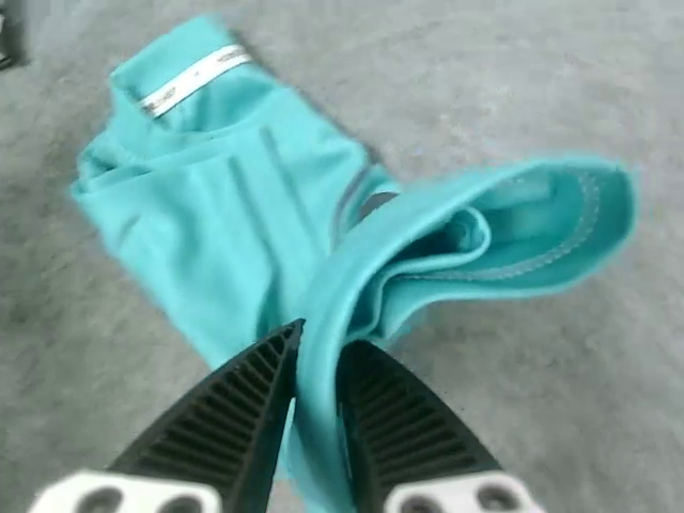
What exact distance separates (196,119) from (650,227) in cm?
25.0

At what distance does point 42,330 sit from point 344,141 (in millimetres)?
177

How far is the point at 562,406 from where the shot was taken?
0.26m

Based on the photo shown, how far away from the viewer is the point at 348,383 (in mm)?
109

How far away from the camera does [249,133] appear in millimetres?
235

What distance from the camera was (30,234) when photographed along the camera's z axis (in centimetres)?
23.9

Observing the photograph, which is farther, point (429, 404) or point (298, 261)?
point (298, 261)

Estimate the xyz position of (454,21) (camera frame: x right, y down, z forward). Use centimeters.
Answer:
(5.6, -12.8, 26.4)

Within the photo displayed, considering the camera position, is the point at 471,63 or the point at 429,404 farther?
the point at 471,63

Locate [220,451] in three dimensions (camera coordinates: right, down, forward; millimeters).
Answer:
(-23, 34, 84)

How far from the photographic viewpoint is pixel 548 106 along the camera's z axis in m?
0.27

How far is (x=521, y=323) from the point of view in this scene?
0.863ft

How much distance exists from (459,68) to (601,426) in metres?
0.21

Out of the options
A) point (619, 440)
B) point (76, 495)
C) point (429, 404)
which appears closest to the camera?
point (76, 495)

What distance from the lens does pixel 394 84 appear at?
26.0 cm

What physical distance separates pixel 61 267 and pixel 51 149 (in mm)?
59

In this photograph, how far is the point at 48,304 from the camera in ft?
0.79

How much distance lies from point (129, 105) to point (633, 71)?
0.27m

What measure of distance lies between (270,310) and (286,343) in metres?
0.11

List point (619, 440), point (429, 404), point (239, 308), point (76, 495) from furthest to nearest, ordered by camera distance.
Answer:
point (619, 440) → point (239, 308) → point (429, 404) → point (76, 495)

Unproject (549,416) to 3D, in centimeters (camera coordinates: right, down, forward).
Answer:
(10.7, 8.7, 26.3)

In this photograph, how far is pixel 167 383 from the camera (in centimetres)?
24.5

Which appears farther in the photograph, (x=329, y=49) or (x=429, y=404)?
(x=329, y=49)
